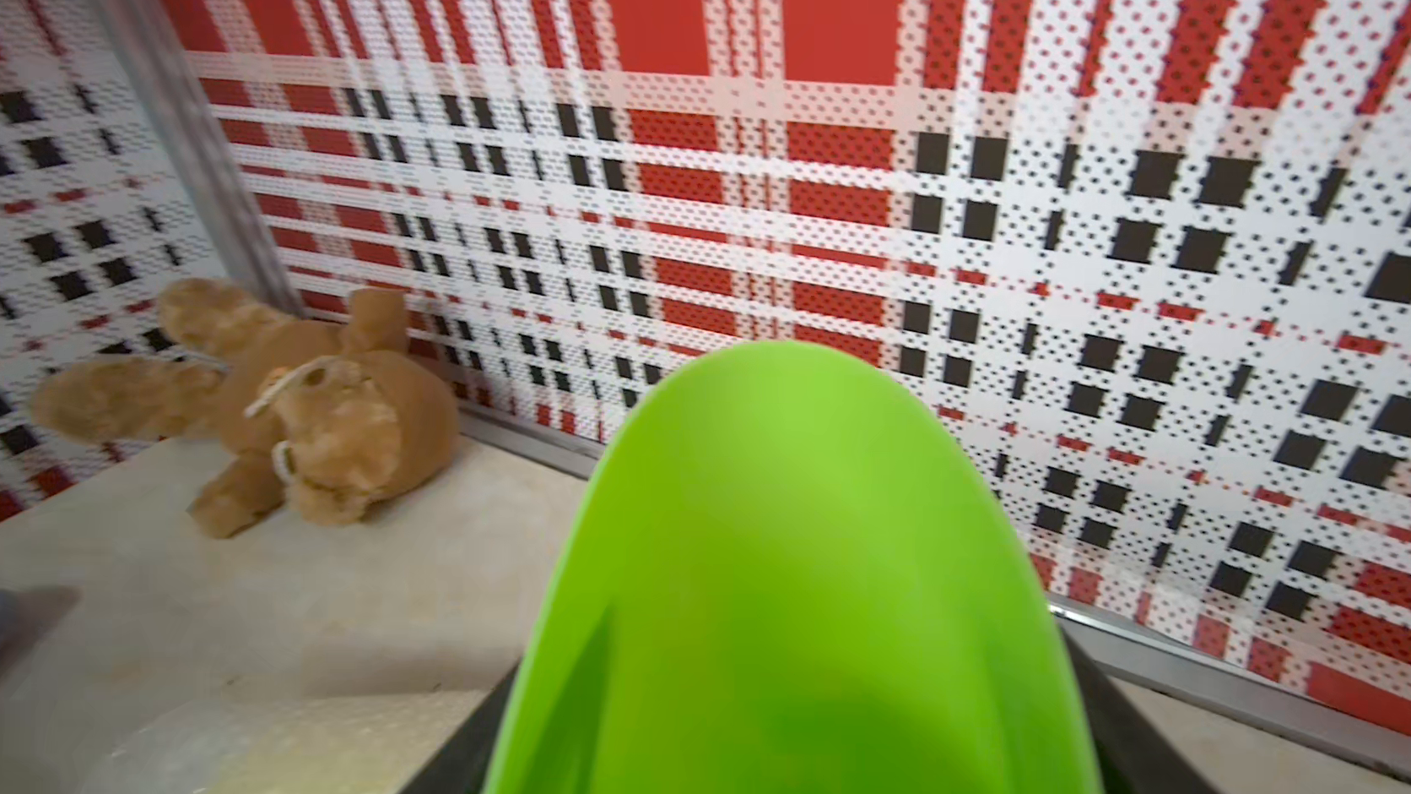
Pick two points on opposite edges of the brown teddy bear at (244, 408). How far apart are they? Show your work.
Actual size ≈ 21.6 cm
Edges: (230, 284), (257, 521)
Size in pixels = √((257 − 230)² + (521 − 284)²) = 239 px
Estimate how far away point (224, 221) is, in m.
0.57
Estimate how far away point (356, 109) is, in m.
0.48
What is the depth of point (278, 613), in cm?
39.2
